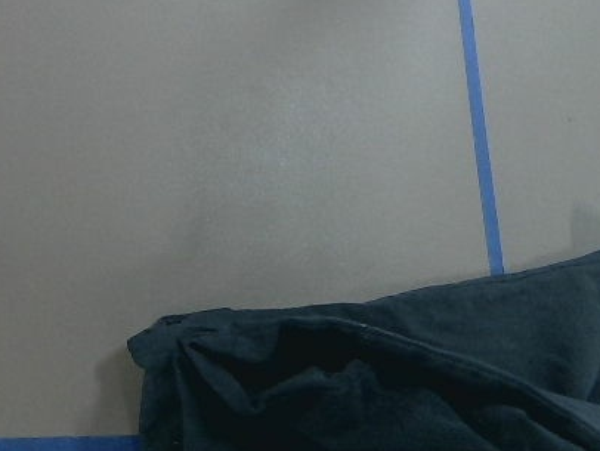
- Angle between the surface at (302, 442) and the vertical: 42 deg
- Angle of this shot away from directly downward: 29 deg
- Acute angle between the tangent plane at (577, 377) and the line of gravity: 79 deg
